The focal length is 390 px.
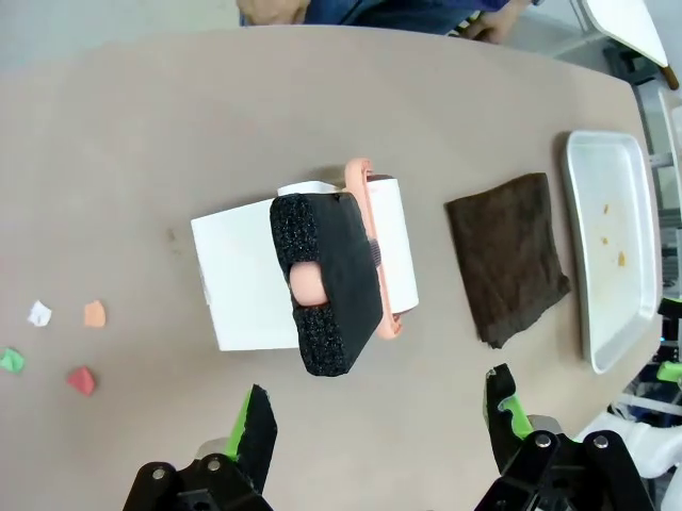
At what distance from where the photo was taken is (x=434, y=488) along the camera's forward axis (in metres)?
0.383

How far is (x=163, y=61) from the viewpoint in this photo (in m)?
0.259

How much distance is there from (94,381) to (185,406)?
2.99 inches

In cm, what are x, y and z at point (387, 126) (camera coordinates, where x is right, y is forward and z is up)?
(4.3, 34.6, 12.6)

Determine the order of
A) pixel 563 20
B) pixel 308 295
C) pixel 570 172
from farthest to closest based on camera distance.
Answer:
pixel 563 20
pixel 570 172
pixel 308 295

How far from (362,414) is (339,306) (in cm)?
21.5

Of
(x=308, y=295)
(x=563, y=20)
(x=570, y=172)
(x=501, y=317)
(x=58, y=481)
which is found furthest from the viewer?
(x=563, y=20)

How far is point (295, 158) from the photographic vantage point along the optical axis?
0.309m

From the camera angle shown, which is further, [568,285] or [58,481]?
[568,285]

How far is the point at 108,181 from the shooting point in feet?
0.809

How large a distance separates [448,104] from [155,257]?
1.050 ft

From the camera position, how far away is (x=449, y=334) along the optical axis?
14.96 inches

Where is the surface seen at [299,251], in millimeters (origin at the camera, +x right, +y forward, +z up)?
(-17, 158, 4)

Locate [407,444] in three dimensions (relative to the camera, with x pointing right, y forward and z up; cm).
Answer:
(6.8, 36.3, -18.8)

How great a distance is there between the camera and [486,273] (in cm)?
39.0

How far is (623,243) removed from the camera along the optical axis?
555 mm

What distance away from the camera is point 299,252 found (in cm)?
15.8

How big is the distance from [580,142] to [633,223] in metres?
0.242

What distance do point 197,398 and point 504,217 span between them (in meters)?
0.355

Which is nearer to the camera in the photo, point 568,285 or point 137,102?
point 137,102

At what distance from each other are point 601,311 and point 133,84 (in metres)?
0.675

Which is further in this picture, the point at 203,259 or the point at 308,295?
the point at 203,259

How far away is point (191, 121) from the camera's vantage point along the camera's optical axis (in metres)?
0.272
